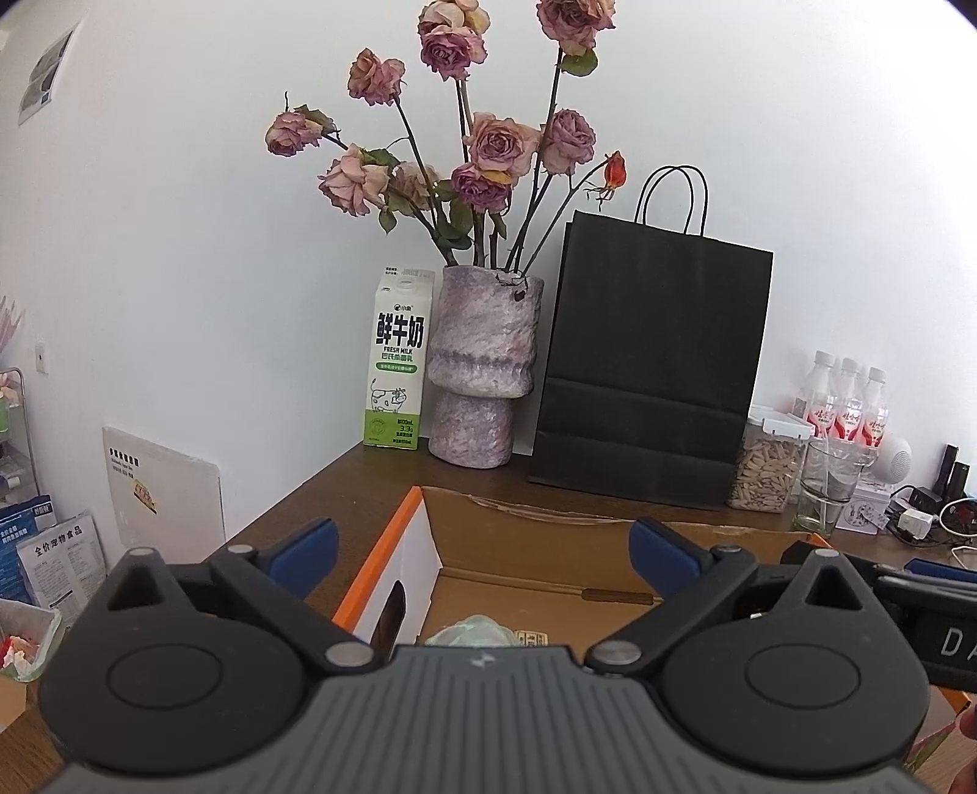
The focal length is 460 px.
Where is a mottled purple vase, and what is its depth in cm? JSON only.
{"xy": [483, 342], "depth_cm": 51.6}
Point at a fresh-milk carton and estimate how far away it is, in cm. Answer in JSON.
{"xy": [405, 293], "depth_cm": 55.1}
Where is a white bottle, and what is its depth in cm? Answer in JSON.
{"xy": [816, 398], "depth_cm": 53.1}
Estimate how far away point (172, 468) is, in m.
0.796
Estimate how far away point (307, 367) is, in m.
0.694
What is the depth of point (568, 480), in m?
0.541
